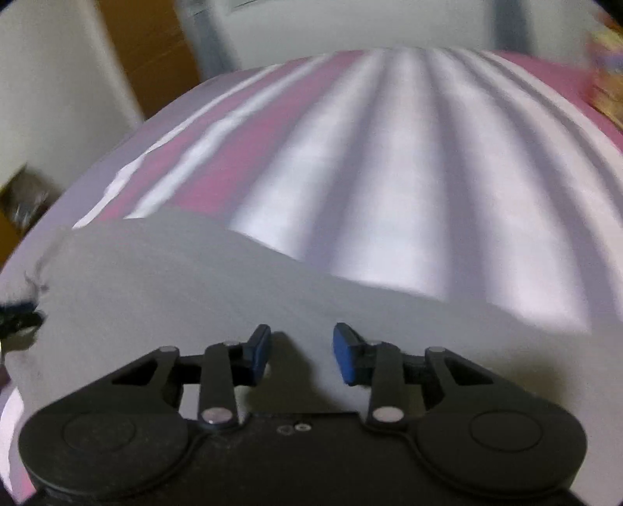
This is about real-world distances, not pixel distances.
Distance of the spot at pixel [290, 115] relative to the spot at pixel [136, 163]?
around 30.6 cm
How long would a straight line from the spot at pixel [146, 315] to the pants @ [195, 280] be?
around 4.3 cm
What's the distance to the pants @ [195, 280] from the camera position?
around 18.4 cm
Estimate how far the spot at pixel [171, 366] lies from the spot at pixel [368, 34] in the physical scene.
around 187.0 cm
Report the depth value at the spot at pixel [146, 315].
around 17.4 cm
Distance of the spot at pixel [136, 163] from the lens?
around 45.8 cm
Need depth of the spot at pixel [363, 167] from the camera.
around 25.3 cm
